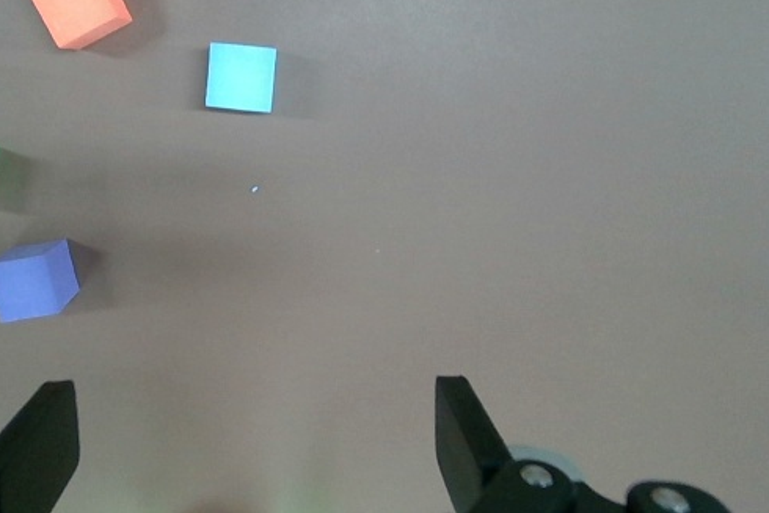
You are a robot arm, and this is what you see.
Depth aside, aligning with the light blue block seen at (242,69) needs a move of 0.035 m left and 0.102 m up.
Ignoring sideways offset, the light blue block seen at (242,69) is ahead of the fingertips along the gripper's axis by 0.406 m.
